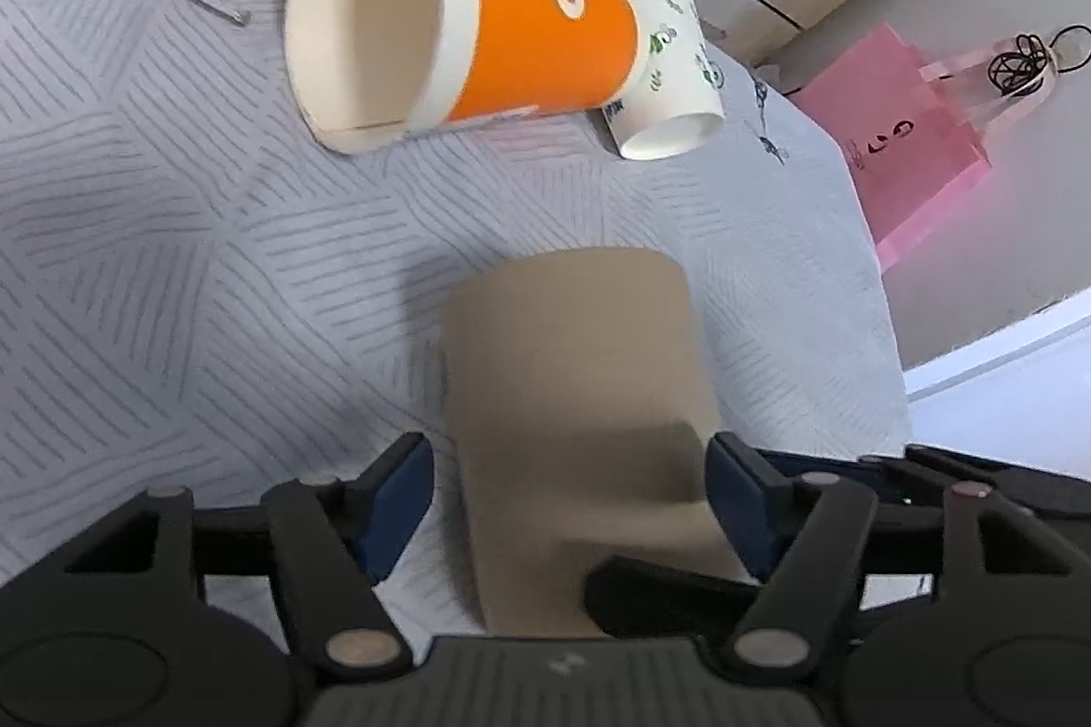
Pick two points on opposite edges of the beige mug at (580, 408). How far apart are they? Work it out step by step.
Physical span ≈ 7.6 cm
Opposite edges: (551, 252), (608, 559)
Span in pixels = √((608 - 551)² + (559 - 252)²) = 312 px
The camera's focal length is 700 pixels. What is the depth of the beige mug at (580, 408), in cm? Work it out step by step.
Distance from the camera = focal length × physical span / span in pixels = 700 × 7.6 / 312 = 17.1 cm
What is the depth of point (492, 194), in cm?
26.9
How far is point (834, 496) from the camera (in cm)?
9.5
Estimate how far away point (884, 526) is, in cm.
9.3
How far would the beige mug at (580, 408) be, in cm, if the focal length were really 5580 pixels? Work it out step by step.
Distance from the camera = focal length × physical span / span in pixels = 5580 × 7.6 / 312 = 135.9 cm
